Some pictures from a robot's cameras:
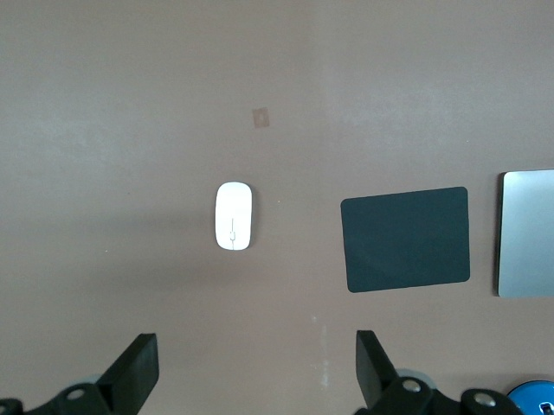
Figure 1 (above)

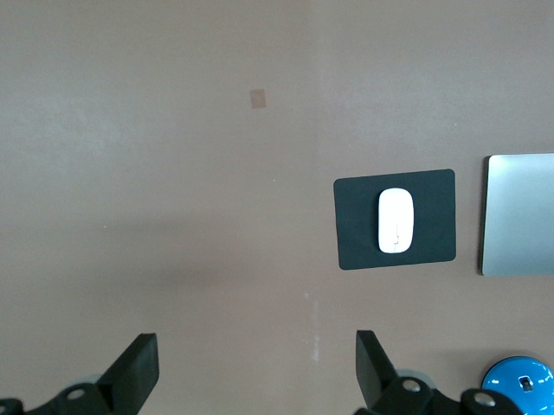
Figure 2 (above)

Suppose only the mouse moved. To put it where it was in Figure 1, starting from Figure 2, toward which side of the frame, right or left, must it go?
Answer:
left
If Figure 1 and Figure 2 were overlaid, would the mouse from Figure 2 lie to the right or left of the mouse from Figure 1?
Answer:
right
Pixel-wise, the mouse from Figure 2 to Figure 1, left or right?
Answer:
left
